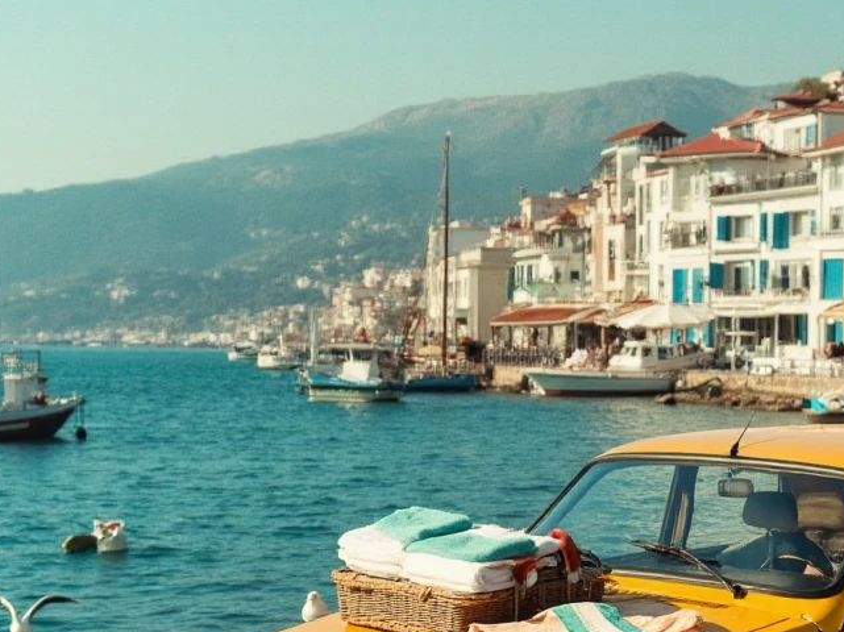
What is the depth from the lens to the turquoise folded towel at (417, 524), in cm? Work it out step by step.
Edge pixels: (374, 526), (472, 521)
True span across the view ≈ 34.6 cm
Span in pixels = √((472 - 374)² + (526 - 521)²) = 98 px
Focal length ≈ 1620 px
Distance = focal length × true span / span in pixels = 1620 × 34.6 / 98 = 572.0 cm
